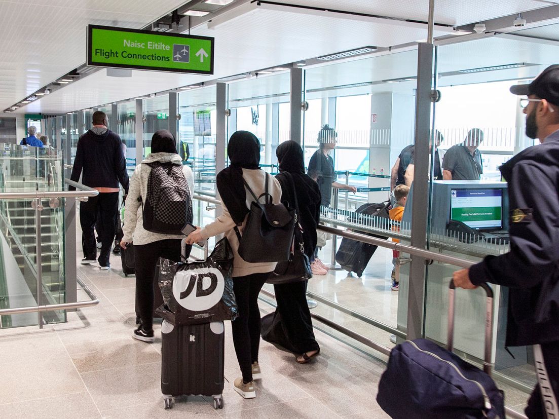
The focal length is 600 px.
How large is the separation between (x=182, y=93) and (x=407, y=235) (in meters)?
6.11

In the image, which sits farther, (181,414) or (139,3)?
(139,3)

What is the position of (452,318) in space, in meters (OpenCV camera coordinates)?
(0.67, 0.43, 2.40)

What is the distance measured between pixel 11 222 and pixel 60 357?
8.75 feet

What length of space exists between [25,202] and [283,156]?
8.65 ft

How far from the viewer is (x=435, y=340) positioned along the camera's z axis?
3.80 meters

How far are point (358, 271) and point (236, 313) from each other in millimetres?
1581

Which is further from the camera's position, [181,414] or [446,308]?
[446,308]

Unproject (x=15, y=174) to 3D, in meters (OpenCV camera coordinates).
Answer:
(-2.81, -0.38, 6.24)

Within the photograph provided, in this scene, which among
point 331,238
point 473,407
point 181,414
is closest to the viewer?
point 473,407

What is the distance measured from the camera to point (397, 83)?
3.77 meters

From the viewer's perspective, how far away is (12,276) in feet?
21.5

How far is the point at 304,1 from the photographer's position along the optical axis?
3.98 metres

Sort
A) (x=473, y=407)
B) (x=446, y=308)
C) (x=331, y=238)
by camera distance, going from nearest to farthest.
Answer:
1. (x=473, y=407)
2. (x=446, y=308)
3. (x=331, y=238)

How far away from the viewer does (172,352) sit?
124 inches

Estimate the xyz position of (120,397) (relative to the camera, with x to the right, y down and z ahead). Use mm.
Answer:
(-893, 1058, 3320)

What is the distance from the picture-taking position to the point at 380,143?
14.1 ft

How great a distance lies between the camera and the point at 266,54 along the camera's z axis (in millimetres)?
6105

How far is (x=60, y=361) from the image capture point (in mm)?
3852

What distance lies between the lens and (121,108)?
13413 mm

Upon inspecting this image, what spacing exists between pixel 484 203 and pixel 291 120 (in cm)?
206

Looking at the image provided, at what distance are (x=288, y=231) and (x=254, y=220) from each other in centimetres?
23
